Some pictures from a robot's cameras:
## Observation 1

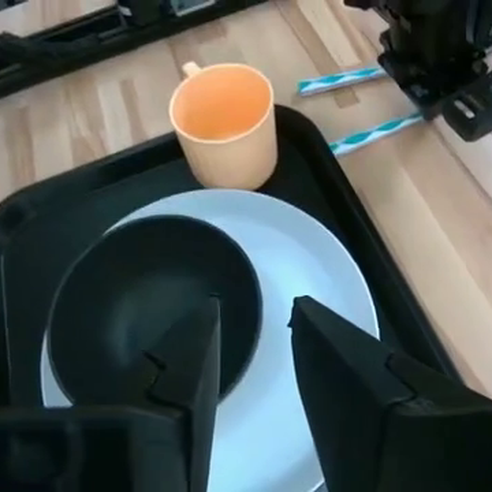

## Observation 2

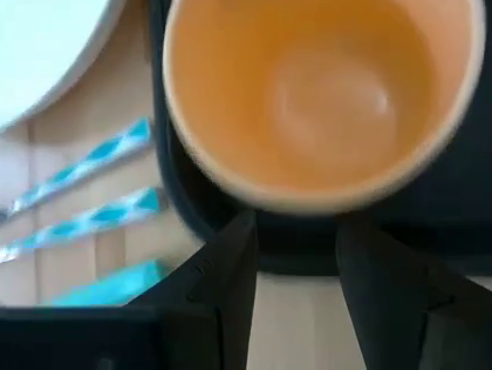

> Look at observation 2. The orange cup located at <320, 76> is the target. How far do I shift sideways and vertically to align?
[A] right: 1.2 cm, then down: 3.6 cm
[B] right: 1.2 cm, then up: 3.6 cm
[B] right: 1.2 cm, then up: 3.6 cm
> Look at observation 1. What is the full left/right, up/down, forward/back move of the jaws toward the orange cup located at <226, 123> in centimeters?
Left: 0.9 cm, then up: 1.6 cm, then forward: 32.2 cm
